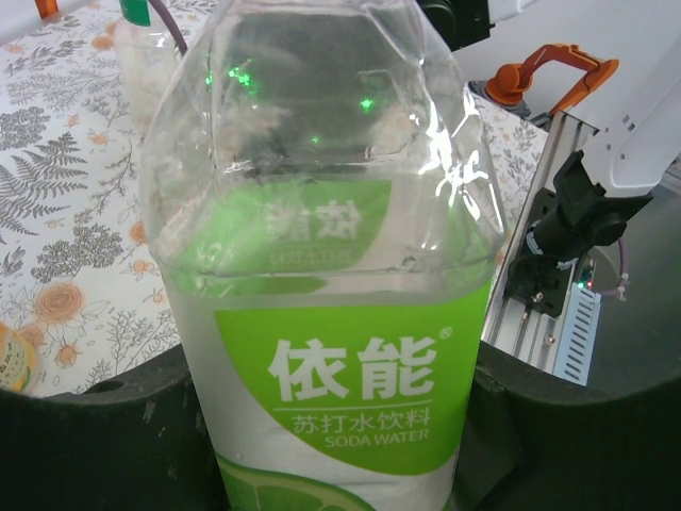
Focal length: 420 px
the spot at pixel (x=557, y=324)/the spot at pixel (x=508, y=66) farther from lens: the spot at pixel (x=508, y=66)
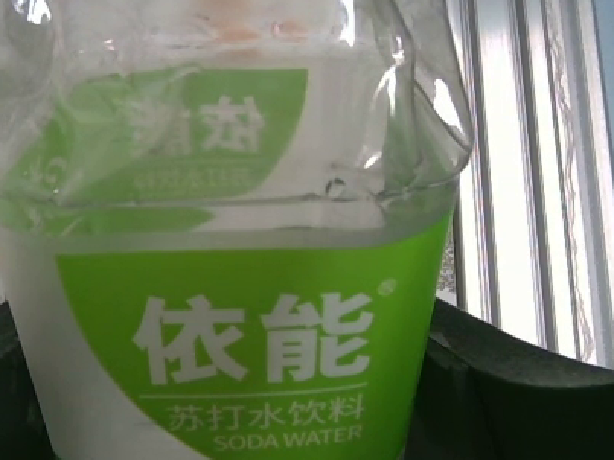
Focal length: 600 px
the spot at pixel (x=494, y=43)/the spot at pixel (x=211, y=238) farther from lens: the spot at pixel (x=494, y=43)
